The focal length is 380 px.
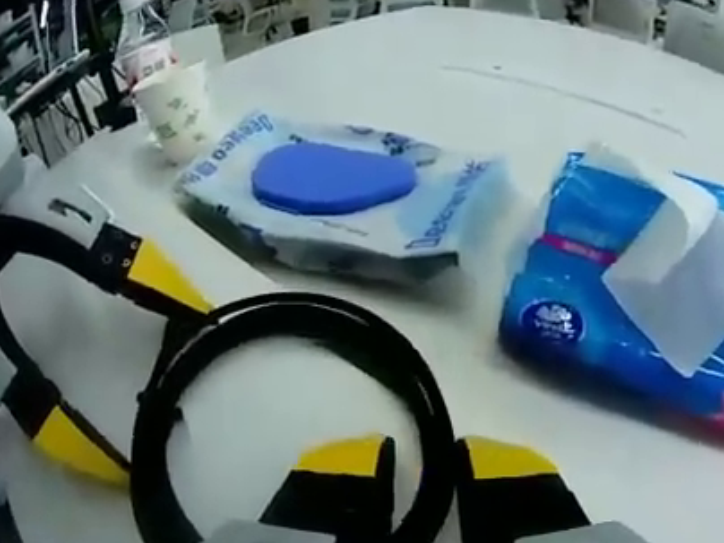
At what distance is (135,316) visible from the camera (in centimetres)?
18.8

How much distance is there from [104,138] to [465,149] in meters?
0.514

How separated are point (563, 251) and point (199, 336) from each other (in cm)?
15.3

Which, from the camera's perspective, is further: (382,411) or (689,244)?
(382,411)

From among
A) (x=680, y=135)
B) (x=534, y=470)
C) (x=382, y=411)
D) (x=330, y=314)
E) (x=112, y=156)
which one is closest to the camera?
(x=534, y=470)

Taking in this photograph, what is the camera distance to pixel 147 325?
182 mm

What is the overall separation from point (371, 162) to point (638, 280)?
0.172 m

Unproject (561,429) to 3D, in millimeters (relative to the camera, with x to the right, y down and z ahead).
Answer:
(71, 58, 116)

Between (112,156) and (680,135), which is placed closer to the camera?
(680,135)

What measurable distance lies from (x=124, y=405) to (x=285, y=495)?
0.122 meters

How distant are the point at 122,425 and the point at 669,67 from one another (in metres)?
0.859

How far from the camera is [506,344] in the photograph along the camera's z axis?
0.476 ft

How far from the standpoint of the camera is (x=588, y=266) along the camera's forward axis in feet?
0.390

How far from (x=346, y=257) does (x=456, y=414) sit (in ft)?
0.292

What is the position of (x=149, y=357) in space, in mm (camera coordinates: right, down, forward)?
(-108, 43, 167)

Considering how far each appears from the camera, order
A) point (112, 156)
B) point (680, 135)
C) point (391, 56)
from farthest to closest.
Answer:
1. point (391, 56)
2. point (112, 156)
3. point (680, 135)

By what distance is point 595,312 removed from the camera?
114mm

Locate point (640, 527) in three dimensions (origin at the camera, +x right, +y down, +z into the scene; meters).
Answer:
(0.092, 0.090, 0.081)

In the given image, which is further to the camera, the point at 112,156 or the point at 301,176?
the point at 112,156

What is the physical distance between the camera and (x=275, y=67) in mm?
513

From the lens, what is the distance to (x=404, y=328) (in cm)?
15.9

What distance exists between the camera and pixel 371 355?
0.497 feet

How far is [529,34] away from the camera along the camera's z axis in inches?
22.02
